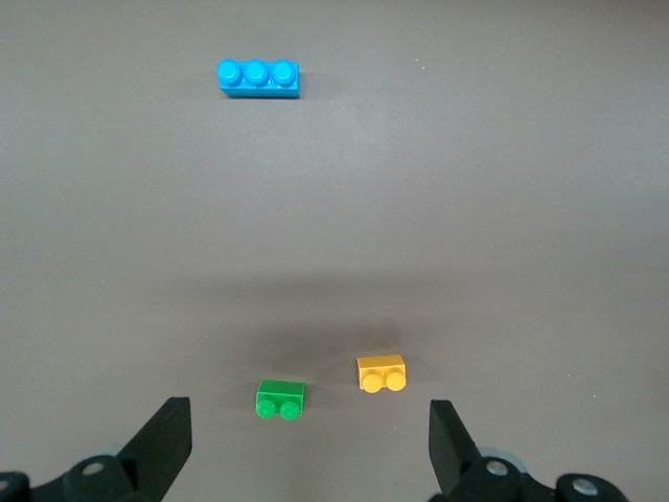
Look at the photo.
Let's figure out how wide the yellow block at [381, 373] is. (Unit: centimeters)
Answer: That'd be about 4.4cm.
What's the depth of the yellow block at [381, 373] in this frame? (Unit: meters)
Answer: It's about 0.543m away.
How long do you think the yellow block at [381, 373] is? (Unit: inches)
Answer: It's about 2.5in long.
